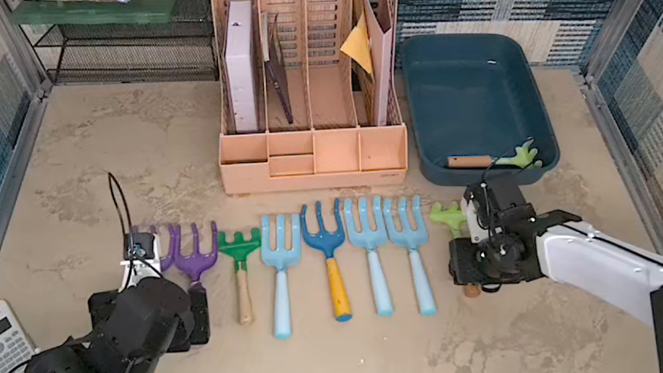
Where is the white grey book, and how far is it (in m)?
(241, 48), 0.984 m
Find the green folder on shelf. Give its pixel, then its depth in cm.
(143, 6), 103.2 cm
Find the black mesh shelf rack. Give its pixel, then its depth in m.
(165, 23), 0.968 m
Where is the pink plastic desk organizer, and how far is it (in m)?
(296, 57), 1.223 m
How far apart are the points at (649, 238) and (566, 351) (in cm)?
28.4
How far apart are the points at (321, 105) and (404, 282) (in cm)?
42.5
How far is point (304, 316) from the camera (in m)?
0.898
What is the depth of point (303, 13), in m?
1.144
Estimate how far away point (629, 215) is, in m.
1.027
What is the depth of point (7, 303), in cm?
91.1
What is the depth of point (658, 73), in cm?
106.1
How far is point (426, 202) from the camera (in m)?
1.029
